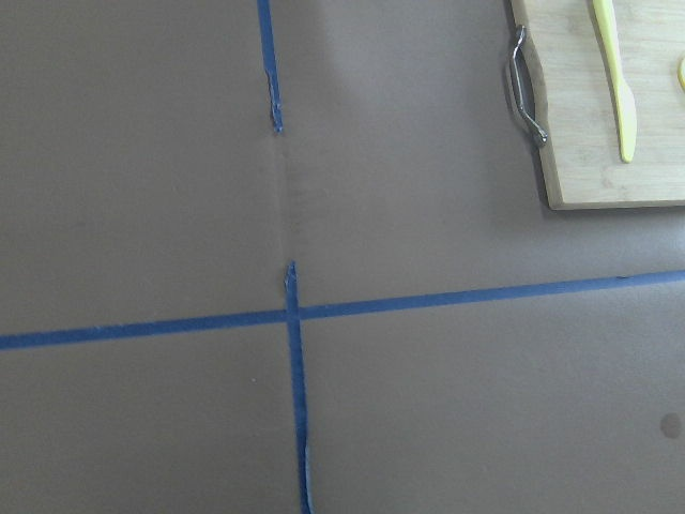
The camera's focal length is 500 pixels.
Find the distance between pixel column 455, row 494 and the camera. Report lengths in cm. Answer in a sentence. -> The distance between the lens and pixel column 455, row 494 is 37.7 centimeters.
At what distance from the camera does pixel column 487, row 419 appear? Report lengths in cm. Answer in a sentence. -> The distance from the camera to pixel column 487, row 419 comes out to 39.4 centimeters.
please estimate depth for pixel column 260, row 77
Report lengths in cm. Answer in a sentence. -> Pixel column 260, row 77 has a depth from the camera of 40.3 centimeters.
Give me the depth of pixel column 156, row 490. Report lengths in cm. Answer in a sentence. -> The range from the camera to pixel column 156, row 490 is 32.9 centimeters.
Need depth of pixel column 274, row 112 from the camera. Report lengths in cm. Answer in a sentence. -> From the viewpoint of this photo, pixel column 274, row 112 is 39.9 centimeters away.
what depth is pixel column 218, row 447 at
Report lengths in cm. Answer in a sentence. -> In camera coordinates, pixel column 218, row 447 has a depth of 34.3 centimeters.
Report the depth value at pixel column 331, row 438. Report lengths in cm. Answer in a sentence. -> From the viewpoint of this photo, pixel column 331, row 438 is 36.3 centimeters away.
